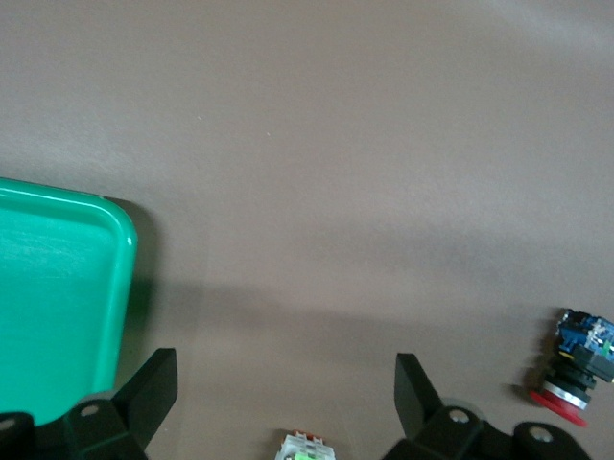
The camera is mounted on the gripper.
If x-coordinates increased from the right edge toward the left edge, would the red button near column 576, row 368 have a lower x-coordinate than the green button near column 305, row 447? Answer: Yes
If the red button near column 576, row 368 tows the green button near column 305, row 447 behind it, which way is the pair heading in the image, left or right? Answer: Right
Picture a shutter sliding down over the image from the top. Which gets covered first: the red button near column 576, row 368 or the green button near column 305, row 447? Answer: The red button
